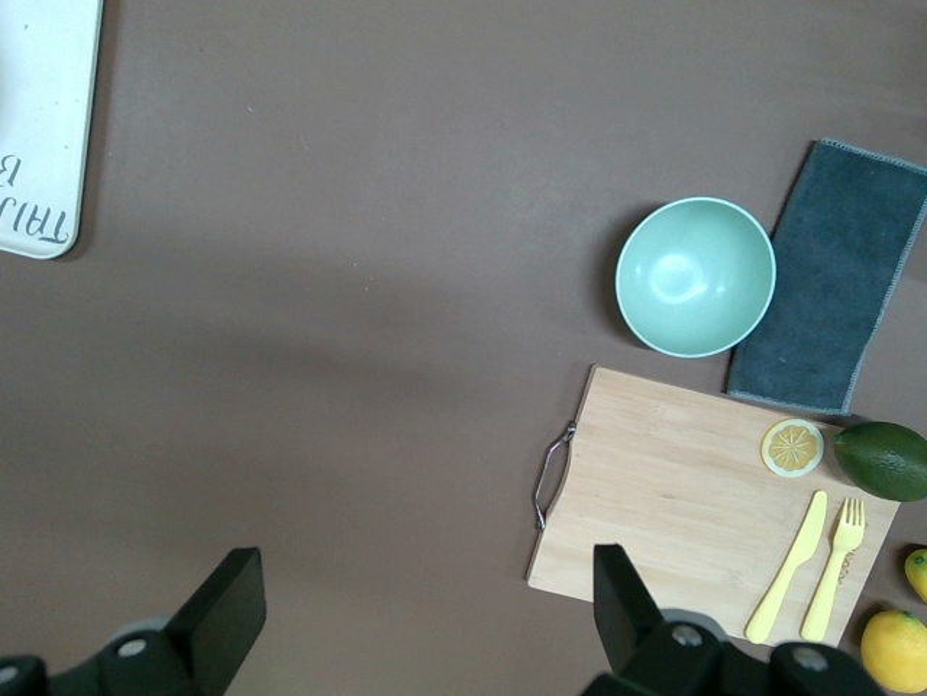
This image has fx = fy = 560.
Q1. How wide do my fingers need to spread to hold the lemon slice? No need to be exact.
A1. Maybe 59 mm.

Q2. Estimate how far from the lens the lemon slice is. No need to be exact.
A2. 531 mm or so.

